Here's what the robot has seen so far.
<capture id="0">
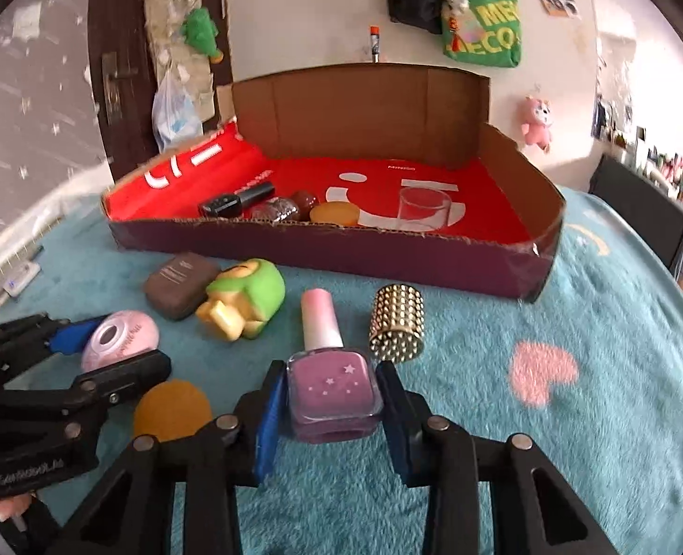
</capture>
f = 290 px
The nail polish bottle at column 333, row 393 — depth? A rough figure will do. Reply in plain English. The nail polish bottle at column 333, row 393 is at a depth of 10 cm.
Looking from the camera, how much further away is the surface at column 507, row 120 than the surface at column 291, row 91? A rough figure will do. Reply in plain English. Depth-wise, the surface at column 507, row 120 exceeds the surface at column 291, row 91 by 63 cm.
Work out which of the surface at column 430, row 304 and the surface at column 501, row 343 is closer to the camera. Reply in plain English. Of the surface at column 501, row 343 and the surface at column 430, row 304, the one nearer the lens is the surface at column 501, row 343.
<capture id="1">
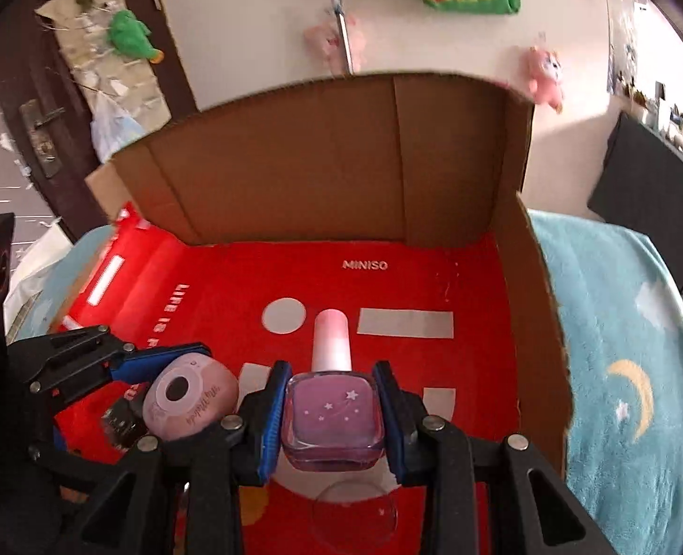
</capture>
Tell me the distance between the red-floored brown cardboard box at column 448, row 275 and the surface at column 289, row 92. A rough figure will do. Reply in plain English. The Euclidean distance from the red-floored brown cardboard box at column 448, row 275 to the surface at column 289, row 92 measures 17 cm.
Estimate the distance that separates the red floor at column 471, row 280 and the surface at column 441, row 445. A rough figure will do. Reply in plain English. Measured point to point, the red floor at column 471, row 280 and the surface at column 441, row 445 are 15 cm apart.
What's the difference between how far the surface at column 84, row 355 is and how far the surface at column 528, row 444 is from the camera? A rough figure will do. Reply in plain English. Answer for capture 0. Subtracting the depth of the surface at column 528, row 444 from that of the surface at column 84, row 355 gives 4 cm.
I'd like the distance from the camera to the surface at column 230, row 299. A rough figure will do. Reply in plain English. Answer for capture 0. From the lens, the surface at column 230, row 299 is about 13 cm away.
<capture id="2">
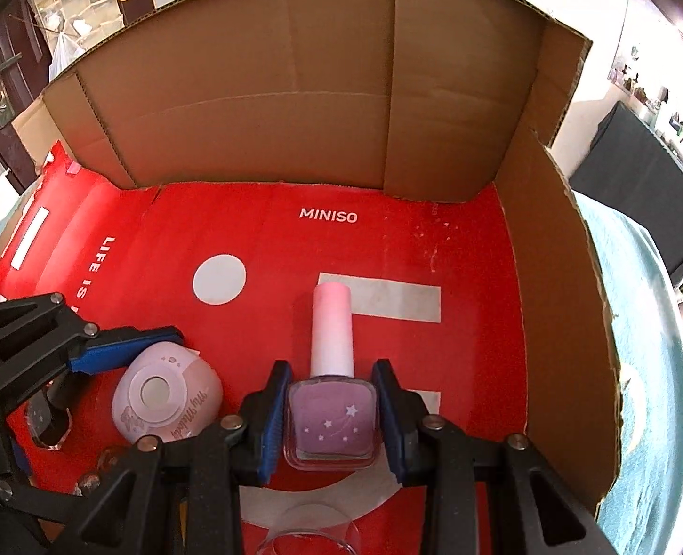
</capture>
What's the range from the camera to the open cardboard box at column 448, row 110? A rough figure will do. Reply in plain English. In this image, the depth of the open cardboard box at column 448, row 110 is roughly 12 cm.
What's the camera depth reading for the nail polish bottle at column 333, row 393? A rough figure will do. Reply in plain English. The nail polish bottle at column 333, row 393 is at a depth of 9 cm.
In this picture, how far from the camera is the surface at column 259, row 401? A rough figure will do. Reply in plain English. The camera is separated from the surface at column 259, row 401 by 9 cm.
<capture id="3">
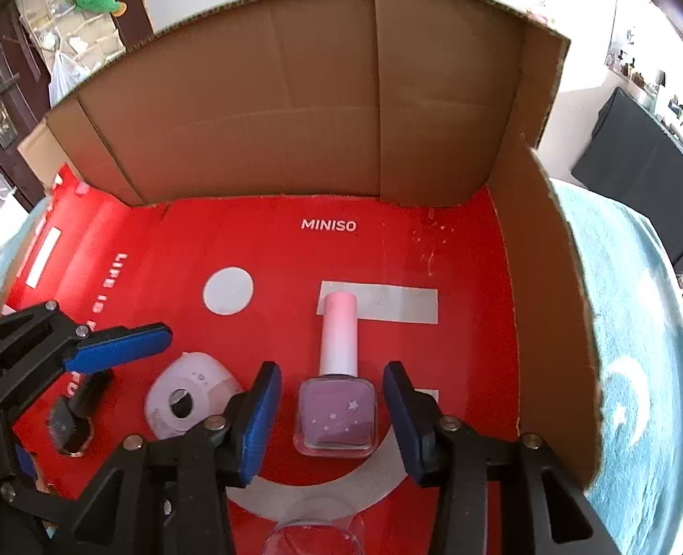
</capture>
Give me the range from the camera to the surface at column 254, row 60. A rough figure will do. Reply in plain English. The distance from the camera to the surface at column 254, row 60 is 11 cm.
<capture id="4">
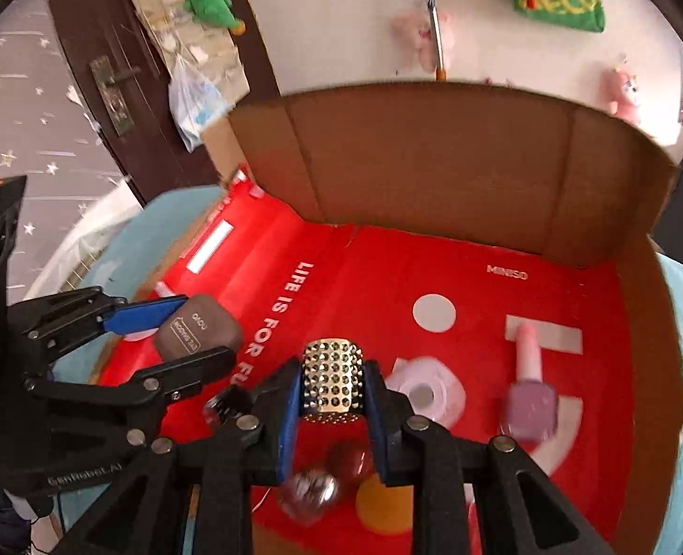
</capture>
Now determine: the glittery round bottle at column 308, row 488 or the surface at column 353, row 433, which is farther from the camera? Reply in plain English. Comparing the surface at column 353, row 433 and the glittery round bottle at column 308, row 488, the more distant object is the surface at column 353, row 433.
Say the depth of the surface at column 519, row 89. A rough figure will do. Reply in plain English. The surface at column 519, row 89 appears at a camera distance of 12 cm.
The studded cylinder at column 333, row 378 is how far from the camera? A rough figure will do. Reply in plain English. Along the camera's viewing axis, the studded cylinder at column 333, row 378 is 10 cm out.
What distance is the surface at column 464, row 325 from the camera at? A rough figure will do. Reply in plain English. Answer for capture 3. Along the camera's viewing axis, the surface at column 464, row 325 is 14 cm out.
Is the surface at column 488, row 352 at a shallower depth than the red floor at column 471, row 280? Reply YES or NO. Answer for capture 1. YES
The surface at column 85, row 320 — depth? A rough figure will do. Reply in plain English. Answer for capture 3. The surface at column 85, row 320 lies at roughly 16 cm from the camera.
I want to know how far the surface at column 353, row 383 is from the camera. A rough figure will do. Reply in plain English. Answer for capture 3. Relative to the camera, the surface at column 353, row 383 sits at a depth of 11 cm.
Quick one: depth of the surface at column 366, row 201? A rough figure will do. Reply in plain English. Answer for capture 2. The surface at column 366, row 201 sits 17 cm from the camera.
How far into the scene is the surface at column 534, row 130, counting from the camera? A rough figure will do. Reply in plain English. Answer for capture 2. From the lens, the surface at column 534, row 130 is about 10 cm away.
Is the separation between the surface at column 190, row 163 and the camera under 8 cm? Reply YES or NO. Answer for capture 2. NO
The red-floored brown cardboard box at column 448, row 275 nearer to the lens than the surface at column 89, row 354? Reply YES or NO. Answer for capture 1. NO
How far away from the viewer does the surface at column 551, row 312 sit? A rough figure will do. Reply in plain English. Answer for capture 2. The surface at column 551, row 312 appears at a camera distance of 9 cm.
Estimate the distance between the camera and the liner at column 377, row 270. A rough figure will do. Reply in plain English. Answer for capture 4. The liner at column 377, row 270 lies at roughly 23 cm from the camera.
